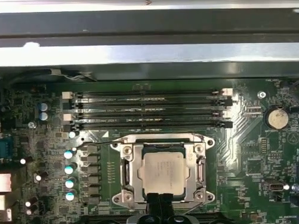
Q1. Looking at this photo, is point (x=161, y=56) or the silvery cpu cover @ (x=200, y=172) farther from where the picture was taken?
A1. The silvery cpu cover @ (x=200, y=172) is further.

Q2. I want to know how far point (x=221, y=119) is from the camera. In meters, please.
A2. 0.233 meters, roughly.

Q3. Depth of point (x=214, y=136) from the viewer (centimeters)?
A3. Estimated at 23.7 centimeters.

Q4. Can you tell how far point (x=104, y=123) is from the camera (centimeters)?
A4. Its depth is about 23.2 centimeters.

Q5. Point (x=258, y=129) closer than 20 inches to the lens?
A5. yes

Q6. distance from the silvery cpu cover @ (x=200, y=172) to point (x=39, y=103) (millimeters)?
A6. About 172 millimeters, straight-line.

